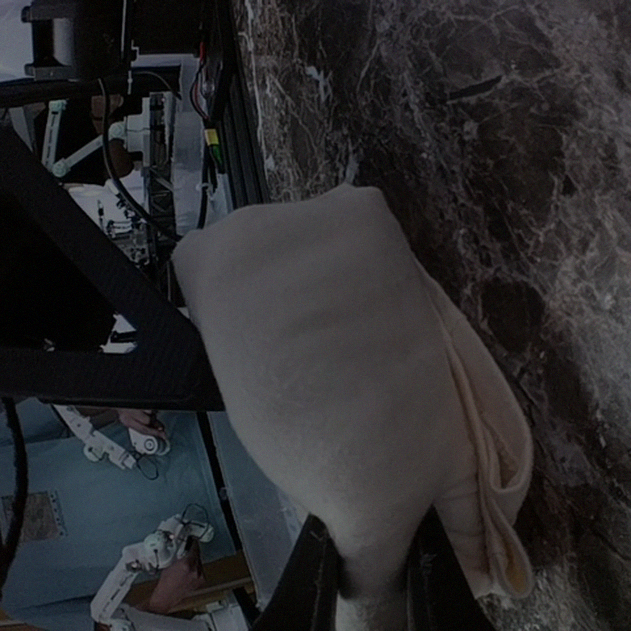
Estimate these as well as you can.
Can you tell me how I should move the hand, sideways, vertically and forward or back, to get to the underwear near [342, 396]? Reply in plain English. 0.005 metres left, 0.039 metres up and 0.004 metres forward from the fingertips.
